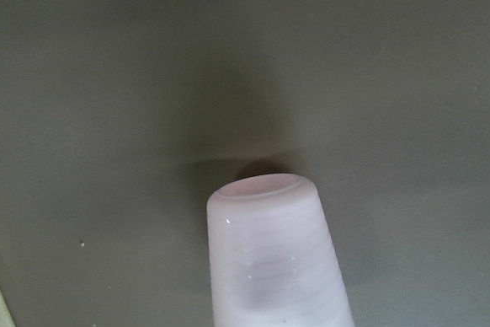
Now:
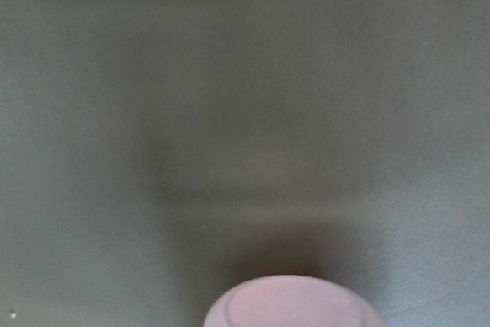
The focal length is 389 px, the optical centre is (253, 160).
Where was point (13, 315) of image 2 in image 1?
[82, 245]
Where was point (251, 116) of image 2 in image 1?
[218, 76]
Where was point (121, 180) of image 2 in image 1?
[144, 133]
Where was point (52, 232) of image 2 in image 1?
[104, 177]
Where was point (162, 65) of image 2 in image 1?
[159, 54]
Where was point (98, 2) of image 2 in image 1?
[115, 21]
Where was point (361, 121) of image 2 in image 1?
[285, 68]
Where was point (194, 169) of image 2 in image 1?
[189, 117]
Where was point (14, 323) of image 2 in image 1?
[83, 250]
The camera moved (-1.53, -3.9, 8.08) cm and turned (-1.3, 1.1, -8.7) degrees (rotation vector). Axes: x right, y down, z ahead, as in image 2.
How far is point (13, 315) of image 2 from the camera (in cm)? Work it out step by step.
Match in image 1: (82, 245)
Lens distortion: small
Corrected for the turn = (82, 245) rotated by (1.3, -1.1, 8.7) degrees = (63, 209)
Disparity in y = 209 − 315 = -106 px
Pixels from centre = 209 − 160 = 49 px
Depth = (focal length × move down − pixels from centre × move ahead) / disparity = (389 × (-3.9) − 49 × 8.08) / (-106) = (-1517.1 − 395.92) / (-106) = -1913.02 / (-106) = 18.0 cm
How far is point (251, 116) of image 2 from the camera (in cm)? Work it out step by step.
Match in image 1: (218, 76)
Lens distortion: small
Corrected for the turn = (218, 76) rotated by (1.3, -1.1, 8.7) degrees = (224, 62)
Disparity in y = 62 − 116 = -54 px
Pixels from centre = 62 − 160 = -98 px
Depth = (focal length × move down − pixels from centre × move ahead) / disparity = (389 × (-3.9) − (-98) × 8.08) / (-54) = (-1517.1 − (-791.84)) / (-54) = -725.26 / (-54) = 13.4 cm
